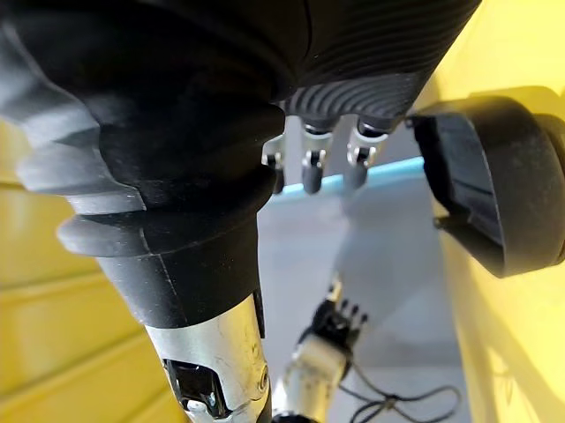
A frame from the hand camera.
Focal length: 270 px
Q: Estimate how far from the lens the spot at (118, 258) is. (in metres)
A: 0.072 m
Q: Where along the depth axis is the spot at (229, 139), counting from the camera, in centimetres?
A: 6.1 cm
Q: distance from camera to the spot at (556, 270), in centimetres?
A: 18.7 cm
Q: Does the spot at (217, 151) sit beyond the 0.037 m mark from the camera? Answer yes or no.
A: Yes
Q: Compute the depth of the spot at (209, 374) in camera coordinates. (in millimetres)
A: 98 mm
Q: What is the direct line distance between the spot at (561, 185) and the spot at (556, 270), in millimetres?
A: 82 mm
